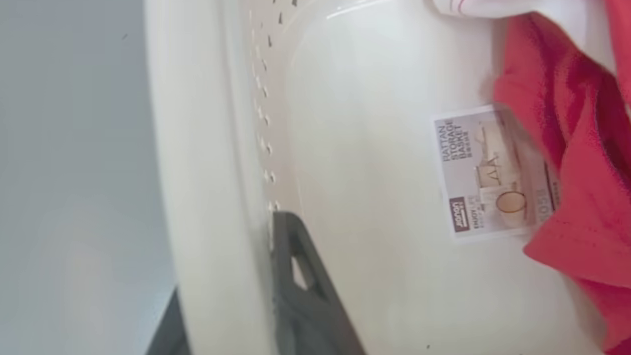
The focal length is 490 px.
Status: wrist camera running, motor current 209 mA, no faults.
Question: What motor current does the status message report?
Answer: 209 mA

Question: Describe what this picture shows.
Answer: A close view into a white plastic basket with a printed label on its bottom and red and white cloth at the right, with dark gripper fingers on either side of the basket's rim.

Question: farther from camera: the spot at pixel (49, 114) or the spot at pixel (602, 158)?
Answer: spot at pixel (49, 114)

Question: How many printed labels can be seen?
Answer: There is one printed label.

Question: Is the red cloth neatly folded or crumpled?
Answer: The red cloth is crumpled.

